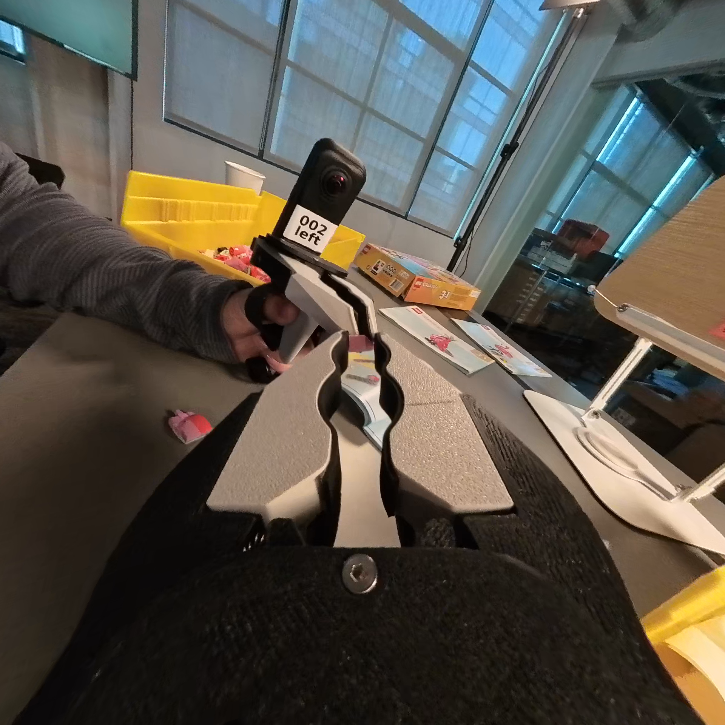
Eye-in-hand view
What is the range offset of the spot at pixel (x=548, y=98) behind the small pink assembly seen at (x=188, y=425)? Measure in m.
about 2.781 metres
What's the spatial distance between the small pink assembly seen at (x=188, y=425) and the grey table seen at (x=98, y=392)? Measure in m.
about 0.070 metres
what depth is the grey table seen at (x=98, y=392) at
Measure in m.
about 0.207 metres
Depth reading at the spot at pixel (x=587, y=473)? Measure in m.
about 0.339 metres
